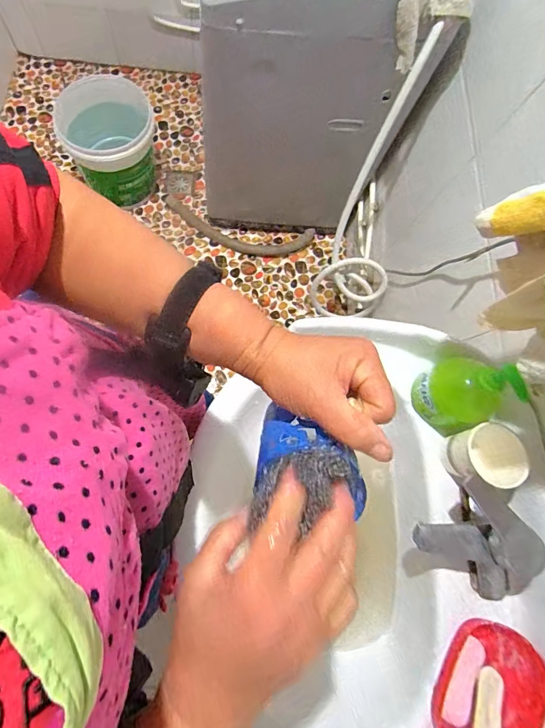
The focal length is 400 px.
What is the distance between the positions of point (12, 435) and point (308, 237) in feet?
4.601

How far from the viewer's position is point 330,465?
0.870ft

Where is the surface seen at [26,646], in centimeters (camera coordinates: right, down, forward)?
(-6.9, 7.6, 11.7)

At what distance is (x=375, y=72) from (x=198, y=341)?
806 millimetres

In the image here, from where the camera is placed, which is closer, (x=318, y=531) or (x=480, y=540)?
(x=318, y=531)

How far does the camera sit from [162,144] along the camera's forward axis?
145.9cm

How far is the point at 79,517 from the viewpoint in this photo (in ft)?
0.568

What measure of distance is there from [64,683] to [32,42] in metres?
2.020

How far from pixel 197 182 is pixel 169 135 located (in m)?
0.239

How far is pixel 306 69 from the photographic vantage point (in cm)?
78.9

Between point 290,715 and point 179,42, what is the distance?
1.871m

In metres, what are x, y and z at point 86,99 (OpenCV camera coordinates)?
(-0.646, -0.918, 1.186)

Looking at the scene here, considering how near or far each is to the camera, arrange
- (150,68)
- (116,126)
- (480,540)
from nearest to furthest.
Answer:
(480,540) → (116,126) → (150,68)

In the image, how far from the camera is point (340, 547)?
0.271 meters

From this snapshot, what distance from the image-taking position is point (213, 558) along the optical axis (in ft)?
0.894

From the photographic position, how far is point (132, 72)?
4.783ft

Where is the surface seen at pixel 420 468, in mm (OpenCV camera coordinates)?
(216, 147, 682)

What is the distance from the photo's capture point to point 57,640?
4.87 inches

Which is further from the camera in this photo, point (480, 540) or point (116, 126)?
point (116, 126)

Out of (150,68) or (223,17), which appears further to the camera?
(150,68)

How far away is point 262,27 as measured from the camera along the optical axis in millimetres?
682

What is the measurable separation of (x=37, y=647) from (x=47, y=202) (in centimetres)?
22.8

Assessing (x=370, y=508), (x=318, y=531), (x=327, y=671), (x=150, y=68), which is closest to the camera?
(x=318, y=531)
